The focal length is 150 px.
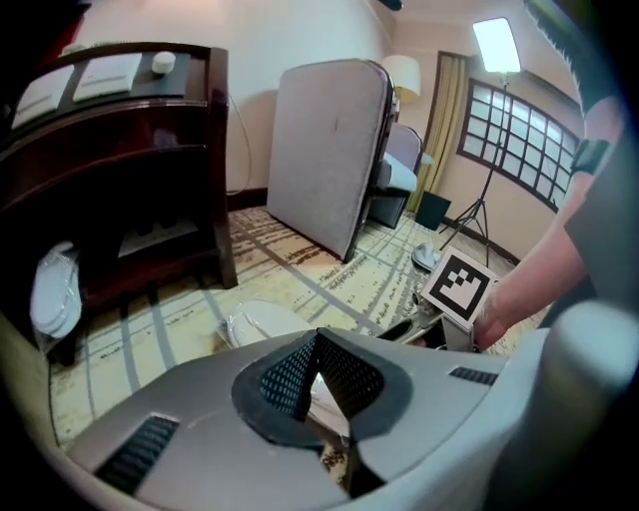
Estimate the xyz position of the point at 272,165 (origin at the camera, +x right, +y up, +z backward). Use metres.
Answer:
(-0.205, 0.402, -0.629)

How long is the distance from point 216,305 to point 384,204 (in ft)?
3.370

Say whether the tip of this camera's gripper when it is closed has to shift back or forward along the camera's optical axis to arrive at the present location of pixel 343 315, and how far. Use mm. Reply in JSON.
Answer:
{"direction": "forward", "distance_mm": 222}

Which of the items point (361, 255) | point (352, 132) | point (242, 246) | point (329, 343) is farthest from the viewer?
point (361, 255)

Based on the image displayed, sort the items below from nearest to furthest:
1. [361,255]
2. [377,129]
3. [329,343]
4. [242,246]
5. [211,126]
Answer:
[329,343] < [211,126] < [377,129] < [242,246] < [361,255]

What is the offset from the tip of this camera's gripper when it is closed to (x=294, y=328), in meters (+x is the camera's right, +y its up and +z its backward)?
(-0.044, -0.070, -0.115)

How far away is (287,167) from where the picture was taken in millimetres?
560

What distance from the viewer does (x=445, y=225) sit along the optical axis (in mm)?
1633

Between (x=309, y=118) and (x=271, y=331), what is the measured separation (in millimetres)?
615

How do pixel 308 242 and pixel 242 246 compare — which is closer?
pixel 242 246

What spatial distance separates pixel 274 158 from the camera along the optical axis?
0.605 meters

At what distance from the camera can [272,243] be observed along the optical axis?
1.796 feet

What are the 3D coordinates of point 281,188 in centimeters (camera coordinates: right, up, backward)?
(-15.5, 28.1, -62.6)

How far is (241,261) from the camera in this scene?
0.427 meters

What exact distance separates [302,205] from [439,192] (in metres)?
2.027

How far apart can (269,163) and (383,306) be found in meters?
0.903

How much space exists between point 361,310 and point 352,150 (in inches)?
16.79

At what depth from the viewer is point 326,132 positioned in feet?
1.282

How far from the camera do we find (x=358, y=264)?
52.6 centimetres

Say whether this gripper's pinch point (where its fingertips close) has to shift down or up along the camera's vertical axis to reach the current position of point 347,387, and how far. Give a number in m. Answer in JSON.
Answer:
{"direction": "down", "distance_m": 0.026}

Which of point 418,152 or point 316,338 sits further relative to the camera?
point 418,152

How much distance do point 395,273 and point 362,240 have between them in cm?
25.3

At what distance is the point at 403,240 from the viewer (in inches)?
32.74

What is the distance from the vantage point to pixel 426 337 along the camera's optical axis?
0.138 meters

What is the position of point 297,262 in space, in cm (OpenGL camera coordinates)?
(-6.1, -3.5, -47.3)

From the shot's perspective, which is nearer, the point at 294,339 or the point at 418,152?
the point at 294,339

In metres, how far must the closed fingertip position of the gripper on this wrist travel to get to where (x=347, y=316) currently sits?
0.251
